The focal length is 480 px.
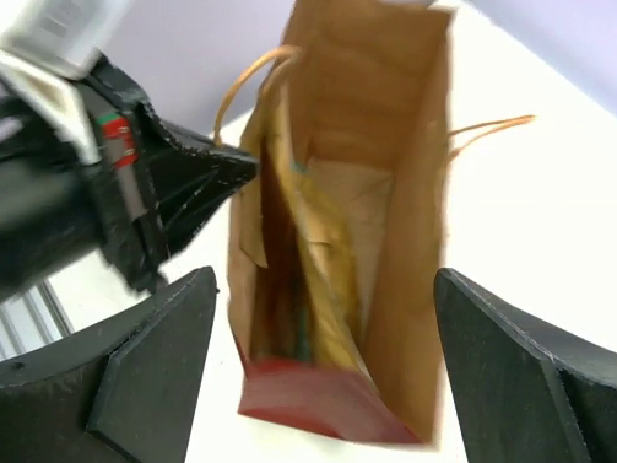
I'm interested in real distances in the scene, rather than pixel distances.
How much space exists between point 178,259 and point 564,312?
0.46 m

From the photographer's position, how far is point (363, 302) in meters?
0.55

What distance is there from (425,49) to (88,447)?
418 millimetres

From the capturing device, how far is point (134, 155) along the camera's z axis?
0.19 metres

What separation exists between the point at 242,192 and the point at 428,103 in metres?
0.22

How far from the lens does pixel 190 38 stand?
1.822ft

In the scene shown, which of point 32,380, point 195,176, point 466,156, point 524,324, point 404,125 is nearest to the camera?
point 32,380

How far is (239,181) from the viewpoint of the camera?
294mm

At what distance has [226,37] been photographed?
23.08 inches

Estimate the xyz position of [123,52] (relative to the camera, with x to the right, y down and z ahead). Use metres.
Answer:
(-0.197, -0.191, 0.515)

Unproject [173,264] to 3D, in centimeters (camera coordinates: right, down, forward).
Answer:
(-16.2, 4.0, 58.9)

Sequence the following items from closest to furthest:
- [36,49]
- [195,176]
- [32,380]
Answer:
[32,380]
[36,49]
[195,176]

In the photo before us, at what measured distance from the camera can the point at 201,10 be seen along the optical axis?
536 millimetres

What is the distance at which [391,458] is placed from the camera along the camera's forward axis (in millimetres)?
487

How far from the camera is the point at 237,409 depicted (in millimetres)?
516

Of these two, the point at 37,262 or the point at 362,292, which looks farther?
the point at 362,292

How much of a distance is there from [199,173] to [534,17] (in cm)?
61.3

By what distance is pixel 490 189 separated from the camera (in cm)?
60.8

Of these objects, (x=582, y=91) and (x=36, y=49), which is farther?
(x=582, y=91)

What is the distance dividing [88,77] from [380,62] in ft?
1.02

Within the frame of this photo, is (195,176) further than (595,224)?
No

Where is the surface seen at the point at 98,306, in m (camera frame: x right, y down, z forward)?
(-0.245, 0.087, 0.575)

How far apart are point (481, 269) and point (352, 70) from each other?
277mm
